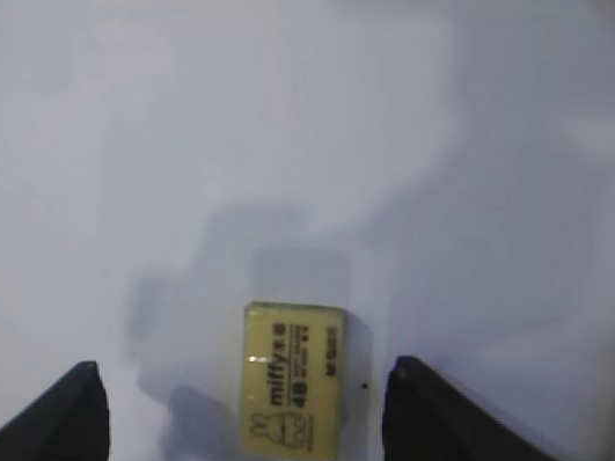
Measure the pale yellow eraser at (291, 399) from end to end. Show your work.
Real size ≈ 3.2 cm
Edges: (288, 458), (297, 305)
Size in the image = √((297 - 288)² + (458 - 305)²) = 153 px
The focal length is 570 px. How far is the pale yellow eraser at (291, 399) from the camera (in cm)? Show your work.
Distance from the camera = focal length · real size / size in the image = 570 · 3.2 / 153 = 11.9 cm
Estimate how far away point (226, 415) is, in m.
0.136
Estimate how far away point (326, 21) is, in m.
0.127
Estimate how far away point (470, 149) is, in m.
0.122
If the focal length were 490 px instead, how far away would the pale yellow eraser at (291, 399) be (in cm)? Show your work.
Distance from the camera = focal length · real size / size in the image = 490 · 3.2 / 153 = 10.2 cm
